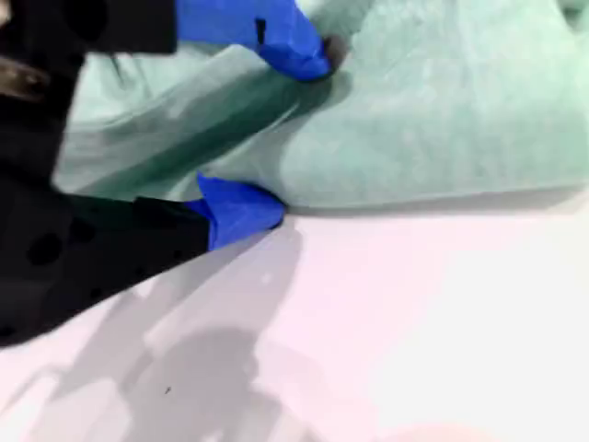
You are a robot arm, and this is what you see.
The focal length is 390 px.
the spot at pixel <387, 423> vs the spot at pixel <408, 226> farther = The spot at pixel <408, 226>.
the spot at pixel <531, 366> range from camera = 10.1 centimeters.
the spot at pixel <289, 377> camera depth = 12.2 centimeters.
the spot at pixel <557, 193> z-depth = 11.5 centimeters.
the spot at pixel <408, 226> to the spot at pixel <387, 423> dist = 6.1 centimeters.
